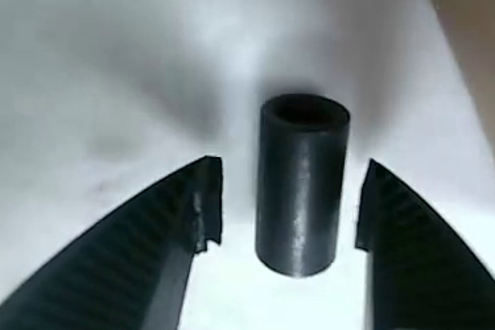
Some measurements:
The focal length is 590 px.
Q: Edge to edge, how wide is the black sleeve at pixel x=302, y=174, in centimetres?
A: 1.6
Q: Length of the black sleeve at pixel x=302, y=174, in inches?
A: 1.4
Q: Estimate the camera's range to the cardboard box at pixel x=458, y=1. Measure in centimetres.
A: 9.4
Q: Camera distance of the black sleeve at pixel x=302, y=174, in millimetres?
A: 109
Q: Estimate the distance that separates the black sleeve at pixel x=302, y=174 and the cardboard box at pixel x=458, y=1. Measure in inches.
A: 1.6
